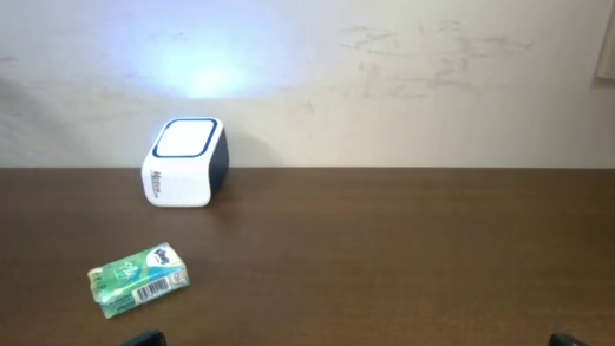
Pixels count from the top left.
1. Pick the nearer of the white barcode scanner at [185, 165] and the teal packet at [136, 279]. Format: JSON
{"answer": "teal packet"}
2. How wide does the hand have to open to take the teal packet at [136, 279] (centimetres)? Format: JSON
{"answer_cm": 4.7}
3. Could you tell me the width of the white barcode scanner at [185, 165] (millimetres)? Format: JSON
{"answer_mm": 113}
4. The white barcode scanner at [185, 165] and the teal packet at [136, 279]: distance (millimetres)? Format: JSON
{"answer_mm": 194}
